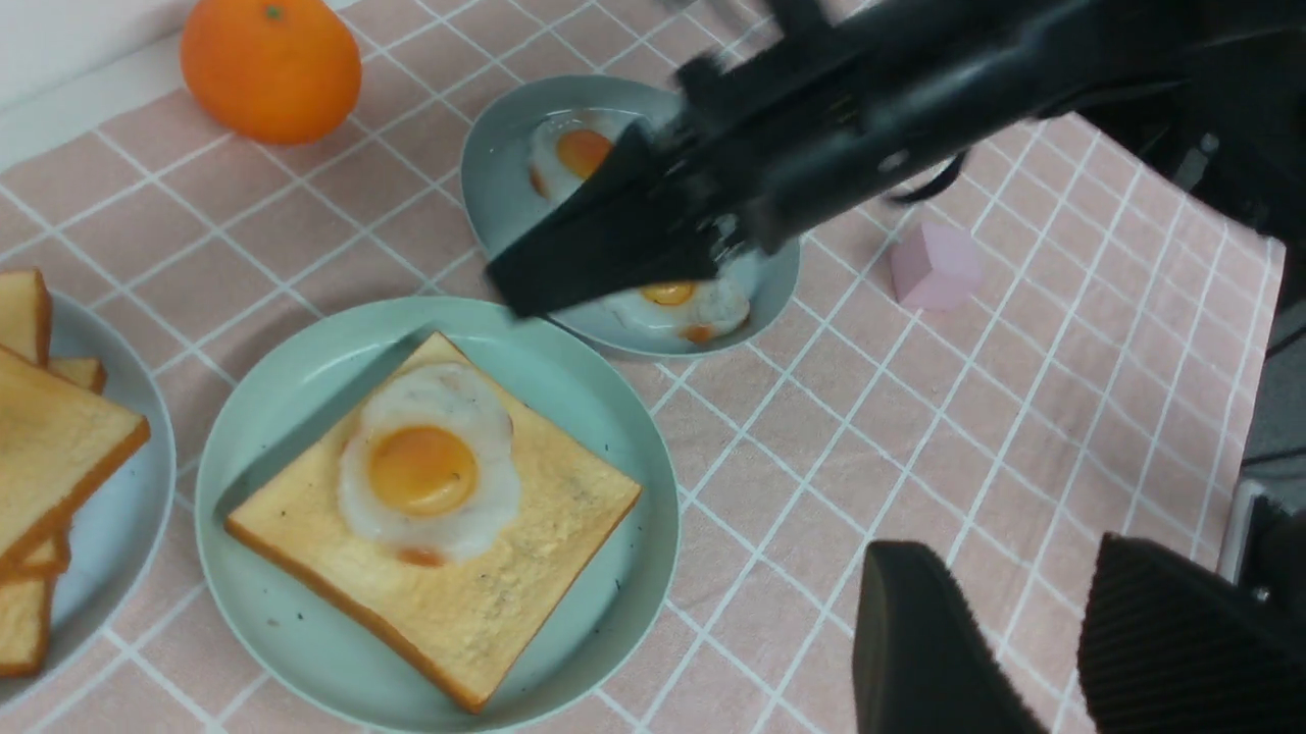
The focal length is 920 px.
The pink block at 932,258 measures 4.9 centimeters across.
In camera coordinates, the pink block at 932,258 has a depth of 51.5 centimeters.
